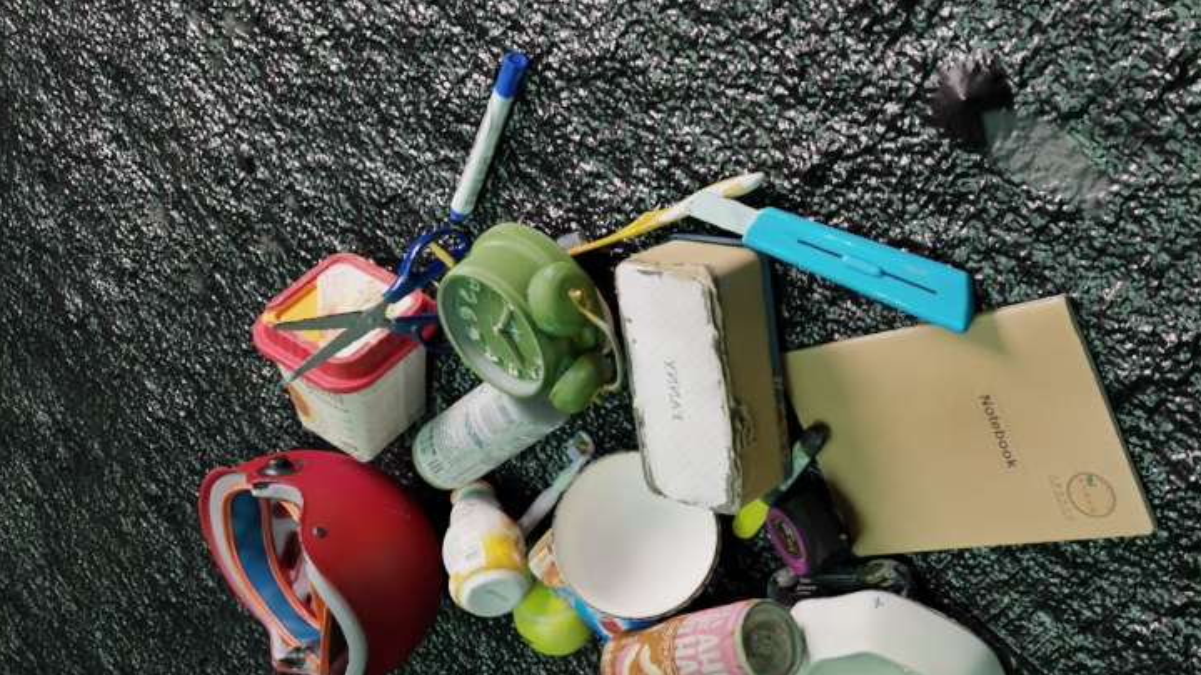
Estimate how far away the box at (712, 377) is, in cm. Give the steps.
Edges: (686, 239), (723, 514)
Real size ≈ 17.7 cm
Apparent size = √((723 - 686)² + (514 - 239)²) = 277 px
Focal length ≈ 1530 px
Depth = focal length · real size / apparent size = 1530 · 17.7 / 277 = 97.8 cm
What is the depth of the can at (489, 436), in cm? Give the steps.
Edges: (420, 475), (544, 395)
Real size ≈ 11.1 cm
Apparent size = √((544 - 420)² + (475 - 395)²) = 148 px
Depth = focal length · real size / apparent size = 1530 · 11.1 / 148 = 114.8 cm
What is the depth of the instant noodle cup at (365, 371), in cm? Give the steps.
Edges: (297, 280), (418, 420)
Real size ≈ 14.4 cm
Apparent size = √((418 - 297)² + (420 - 280)²) = 185 px
Depth = focal length · real size / apparent size = 1530 · 14.4 / 185 = 119.1 cm
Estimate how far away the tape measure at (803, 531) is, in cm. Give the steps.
Edges: (788, 490), (829, 571)
Real size ≈ 5.9 cm
Apparent size = √((829 - 788)² + (571 - 490)²) = 91 px
Depth = focal length · real size / apparent size = 1530 · 5.9 / 91 = 99.2 cm
